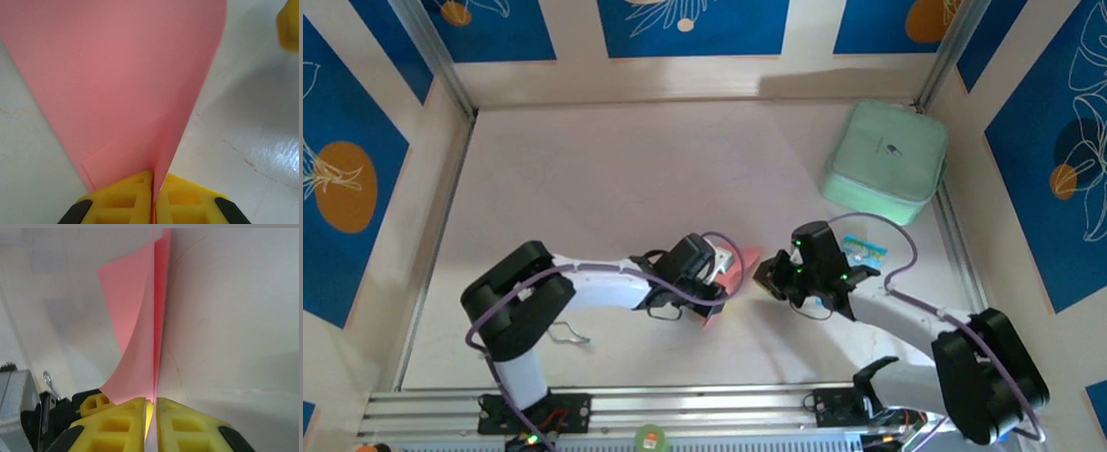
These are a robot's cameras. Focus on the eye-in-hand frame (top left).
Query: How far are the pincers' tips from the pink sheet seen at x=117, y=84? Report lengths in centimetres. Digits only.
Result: 5.2
